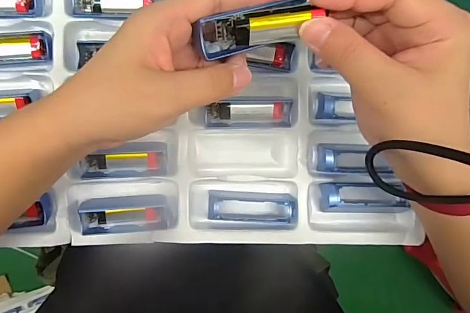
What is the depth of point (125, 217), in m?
0.326
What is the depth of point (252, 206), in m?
0.332
